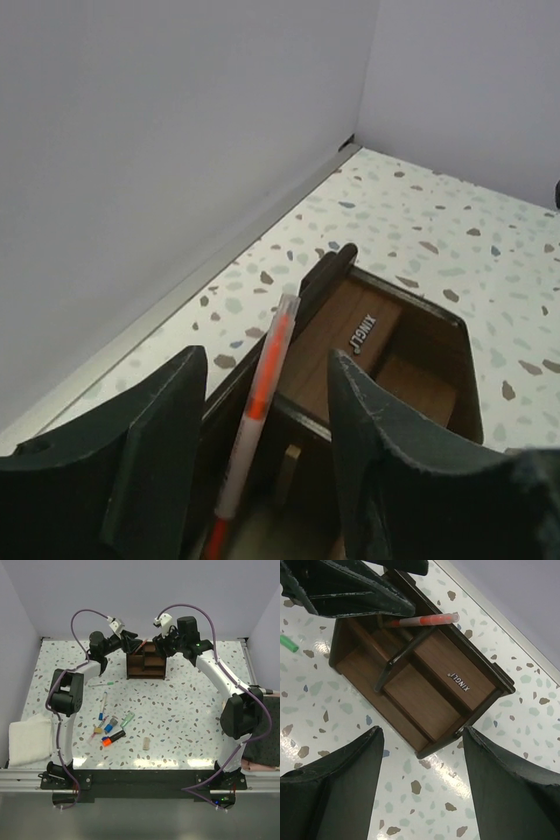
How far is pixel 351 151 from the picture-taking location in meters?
0.719

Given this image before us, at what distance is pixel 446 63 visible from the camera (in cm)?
62.9

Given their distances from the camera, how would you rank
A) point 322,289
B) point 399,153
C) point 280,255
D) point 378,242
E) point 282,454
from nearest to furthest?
1. point 282,454
2. point 322,289
3. point 280,255
4. point 378,242
5. point 399,153

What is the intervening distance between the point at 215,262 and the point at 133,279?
0.092 m

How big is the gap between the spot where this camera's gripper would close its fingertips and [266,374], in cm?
4.1

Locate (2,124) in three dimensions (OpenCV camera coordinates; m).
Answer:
(-0.154, -0.086, 0.254)

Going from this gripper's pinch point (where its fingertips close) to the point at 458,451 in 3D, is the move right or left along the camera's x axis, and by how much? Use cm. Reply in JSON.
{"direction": "right", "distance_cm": 3.2}

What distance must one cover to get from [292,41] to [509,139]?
0.355 metres

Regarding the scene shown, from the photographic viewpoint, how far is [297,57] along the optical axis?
50.2cm

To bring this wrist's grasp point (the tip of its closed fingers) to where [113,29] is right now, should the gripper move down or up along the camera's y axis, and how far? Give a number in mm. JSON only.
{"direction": "up", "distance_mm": 184}

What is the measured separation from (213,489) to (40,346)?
0.206m

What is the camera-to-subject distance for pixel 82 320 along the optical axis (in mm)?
373

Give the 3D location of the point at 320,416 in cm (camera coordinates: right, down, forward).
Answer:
(1.8, 6.0, 20.1)

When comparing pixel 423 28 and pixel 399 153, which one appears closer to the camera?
pixel 423 28

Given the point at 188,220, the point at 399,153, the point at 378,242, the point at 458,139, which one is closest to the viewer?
the point at 188,220

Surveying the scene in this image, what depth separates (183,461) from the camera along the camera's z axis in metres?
0.115

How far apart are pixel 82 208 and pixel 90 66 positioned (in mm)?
95

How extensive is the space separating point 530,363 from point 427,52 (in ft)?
1.508

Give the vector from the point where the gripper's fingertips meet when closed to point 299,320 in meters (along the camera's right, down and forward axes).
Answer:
(0.014, -0.005, 0.081)

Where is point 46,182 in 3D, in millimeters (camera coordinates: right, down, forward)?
(-150, -62, 293)

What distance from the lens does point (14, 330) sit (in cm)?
31.9

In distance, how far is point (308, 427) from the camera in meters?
0.191

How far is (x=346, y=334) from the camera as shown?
23.7 cm

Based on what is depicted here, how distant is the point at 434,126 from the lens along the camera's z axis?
68.4 cm

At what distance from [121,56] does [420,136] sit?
0.521 metres

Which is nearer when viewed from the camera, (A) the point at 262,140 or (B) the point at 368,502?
(B) the point at 368,502
